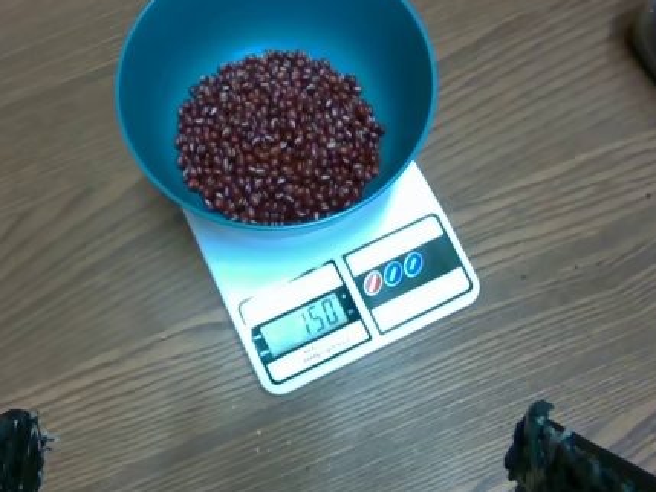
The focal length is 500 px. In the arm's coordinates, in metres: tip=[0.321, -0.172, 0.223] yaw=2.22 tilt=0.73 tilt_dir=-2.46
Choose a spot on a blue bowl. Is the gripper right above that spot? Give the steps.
Blue bowl: at (274, 101)
Where the gripper would land: (289, 414)
Offset right in the image ≈ -0.010 m
Offset up in the image ≈ 0.188 m
Image right, in the arm's axes = (cos(yaw), sin(yaw)) = (cos(2.22), sin(2.22)) = (-0.605, 0.797)
Image up, in the arm's axes = (-sin(yaw), cos(yaw)) = (-0.797, -0.605)
Move = offset right * image right + offset up * image up = -0.010 * (-0.605, 0.797) + 0.188 * (-0.797, -0.605) = (-0.144, -0.122) m
Target = tip + move = (0.321, -0.172) + (-0.144, -0.122) = (0.177, -0.294) m
Distance to move = sqrt((-0.144)^2 + (-0.122)^2) = 0.189 m
Lined up (within 0.02 m)? 0.189 >= 0.02, so no
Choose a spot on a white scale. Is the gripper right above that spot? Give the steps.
White scale: at (358, 294)
Where the gripper would land: (289, 414)
Offset right in the image ≈ 0.043 m
Offset up in the image ≈ 0.074 m
Image right, in the arm's axes = (cos(yaw), sin(yaw)) = (cos(2.22), sin(2.22)) = (-0.605, 0.797)
Image up, in the arm's axes = (-sin(yaw), cos(yaw)) = (-0.797, -0.605)
Move = offset right * image right + offset up * image up = 0.043 * (-0.605, 0.797) + 0.074 * (-0.797, -0.605) = (-0.085, -0.010) m
Target = tip + move = (0.321, -0.172) + (-0.085, -0.010) = (0.236, -0.182) m
Distance to move = sqrt((-0.085)^2 + (-0.010)^2) = 0.086 m
Lined up (within 0.02 m)? 0.086 >= 0.02, so no
